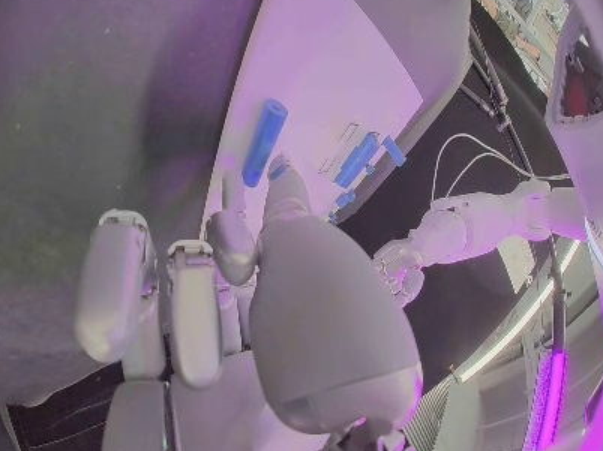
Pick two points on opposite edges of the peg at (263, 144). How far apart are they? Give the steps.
Real size ≈ 4.9 cm
Endpoints: (249, 186), (277, 103)
Size in the image = √((277 - 249)² + (186 - 103)²) = 88 px
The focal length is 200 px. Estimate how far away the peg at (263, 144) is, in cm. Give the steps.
Depth = focal length · real size / size in the image = 200 · 4.9 / 88 = 11.1 cm
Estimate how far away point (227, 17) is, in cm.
6.3
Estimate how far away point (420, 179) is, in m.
0.65
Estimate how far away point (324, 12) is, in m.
0.08
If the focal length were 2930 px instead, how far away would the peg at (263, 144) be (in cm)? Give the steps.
Depth = focal length · real size / size in the image = 2930 · 4.9 / 88 = 163.1 cm
